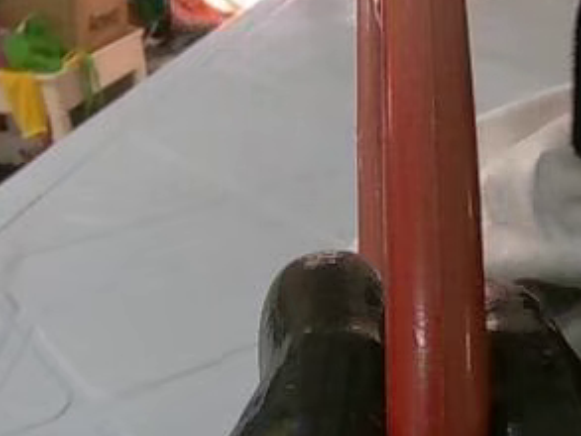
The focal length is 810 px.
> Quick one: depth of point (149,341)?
10.7 inches
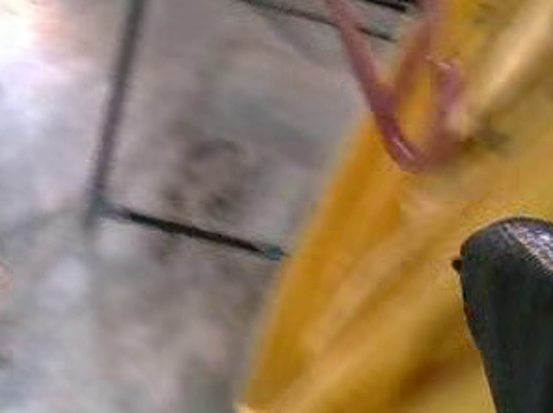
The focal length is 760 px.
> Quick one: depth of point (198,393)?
35.7 inches
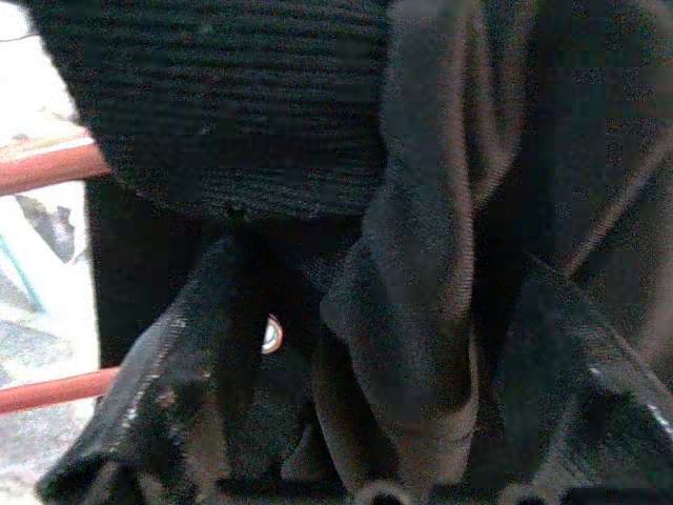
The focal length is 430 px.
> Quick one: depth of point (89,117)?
2.4 inches
